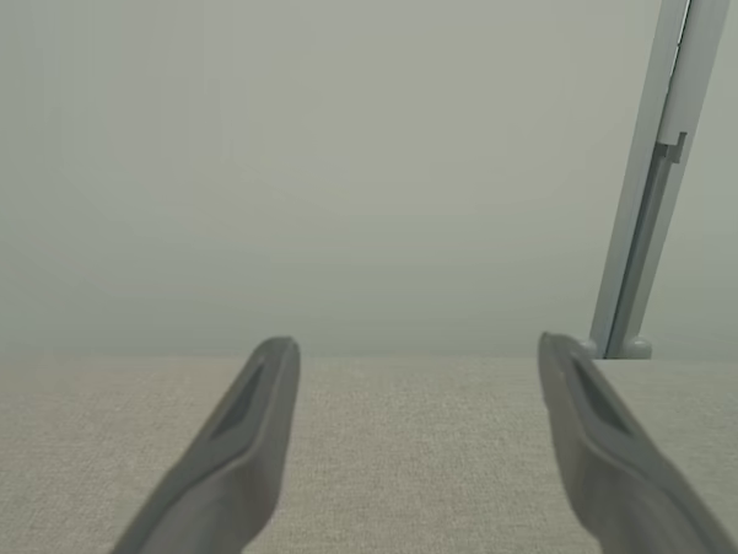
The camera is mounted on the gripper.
I'm trying to tell which is farther from the camera, the spot at pixel (529, 426) or the spot at pixel (400, 138).
Answer:
The spot at pixel (400, 138).
Under 300 millimeters from the camera, the spot at pixel (716, 120)? Answer yes or no.
Answer:
No.
Tell me the distance between the camera and the spot at pixel (456, 407).
Answer:
363 millimeters.
How far back from the lens is the spot at pixel (441, 31)?
Answer:
600 millimeters.
I'm wondering how far the spot at pixel (400, 138) is from the spot at pixel (319, 64).
Answer:
107 millimeters.
For the spot at pixel (319, 64) and the spot at pixel (582, 291), whose distance to the camera is larger?
Answer:
The spot at pixel (582, 291).
Give me the direct distance from the spot at pixel (456, 407) to the spot at pixel (441, 31).
Answer:
402 millimeters.
